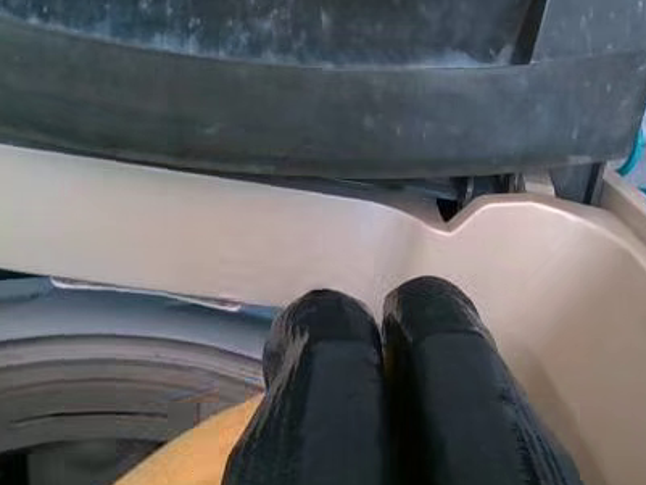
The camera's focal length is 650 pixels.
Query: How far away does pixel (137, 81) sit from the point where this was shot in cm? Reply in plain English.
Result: Seen from the camera, pixel (137, 81) lies at a depth of 27.1cm.
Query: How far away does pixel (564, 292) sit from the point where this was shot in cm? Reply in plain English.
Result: Seen from the camera, pixel (564, 292) lies at a depth of 30.7cm.
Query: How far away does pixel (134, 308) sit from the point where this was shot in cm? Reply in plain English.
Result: Seen from the camera, pixel (134, 308) lies at a depth of 36.2cm.
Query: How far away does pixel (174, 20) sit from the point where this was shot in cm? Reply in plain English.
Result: Seen from the camera, pixel (174, 20) lies at a depth of 26.4cm.
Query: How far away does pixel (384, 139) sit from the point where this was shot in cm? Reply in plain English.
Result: Seen from the camera, pixel (384, 139) lies at a depth of 28.3cm.
